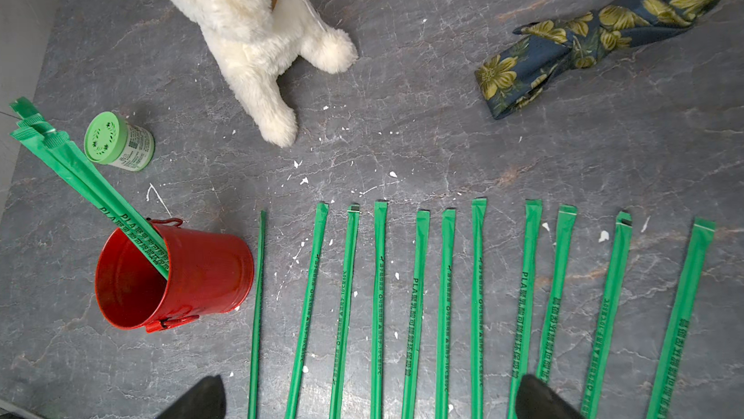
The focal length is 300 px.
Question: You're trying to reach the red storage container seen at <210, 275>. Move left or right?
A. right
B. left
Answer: B

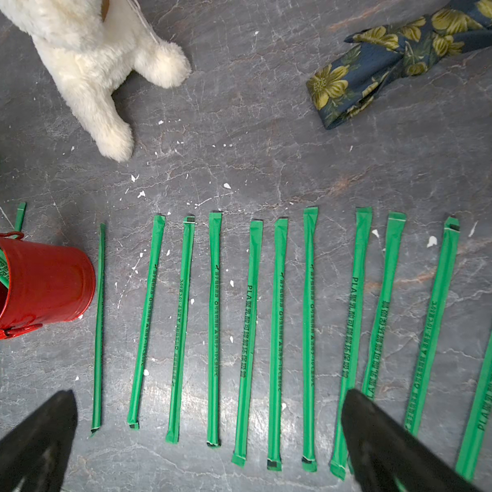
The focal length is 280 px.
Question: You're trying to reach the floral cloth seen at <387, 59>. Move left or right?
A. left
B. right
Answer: B

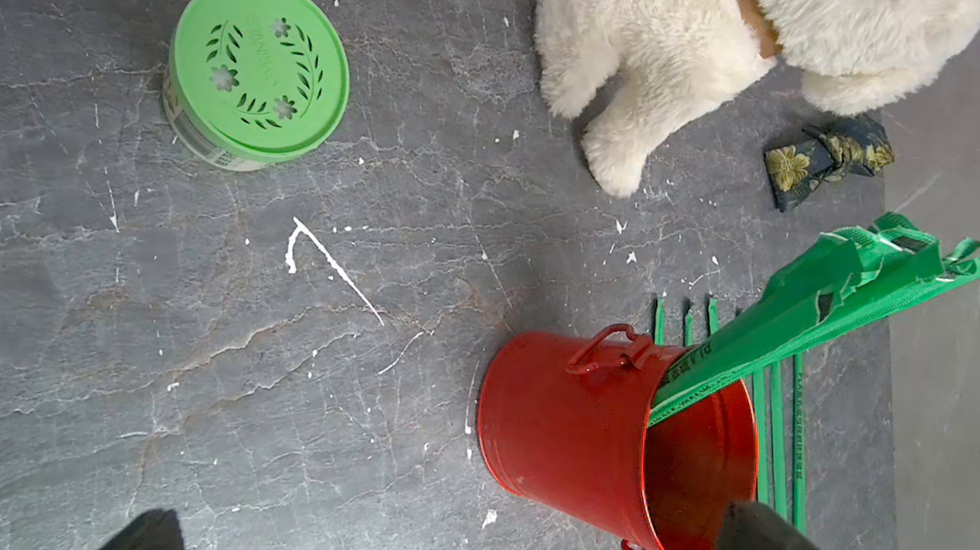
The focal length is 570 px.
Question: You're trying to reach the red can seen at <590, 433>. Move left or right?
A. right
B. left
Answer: A

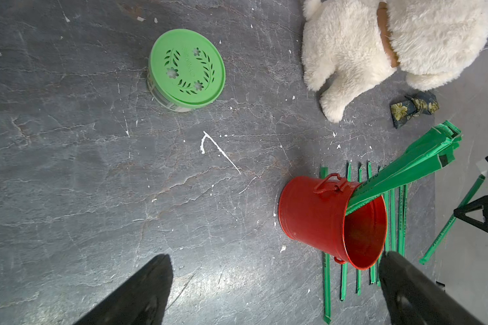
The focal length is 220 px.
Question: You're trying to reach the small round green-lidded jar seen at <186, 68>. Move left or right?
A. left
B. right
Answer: A

